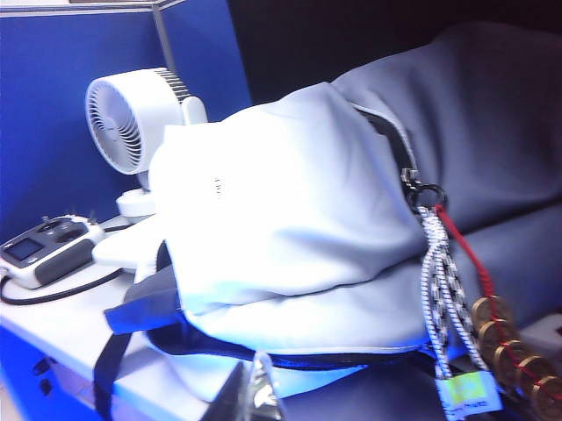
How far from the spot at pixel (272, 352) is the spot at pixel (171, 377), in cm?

16.6

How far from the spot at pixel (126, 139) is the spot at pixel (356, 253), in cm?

68.4

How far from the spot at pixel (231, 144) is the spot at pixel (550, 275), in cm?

28.0

